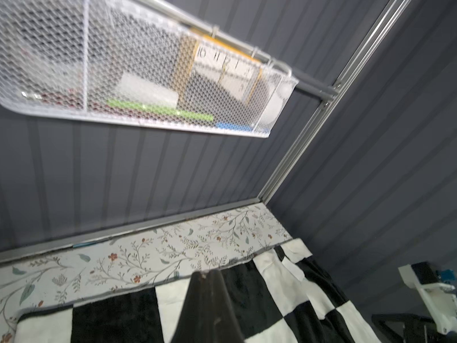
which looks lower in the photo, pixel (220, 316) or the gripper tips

pixel (220, 316)

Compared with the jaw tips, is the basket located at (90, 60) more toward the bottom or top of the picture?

top

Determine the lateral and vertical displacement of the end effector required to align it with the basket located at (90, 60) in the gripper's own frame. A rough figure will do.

left: 0.11m and up: 0.09m

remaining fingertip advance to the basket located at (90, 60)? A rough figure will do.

approx. 0.16m

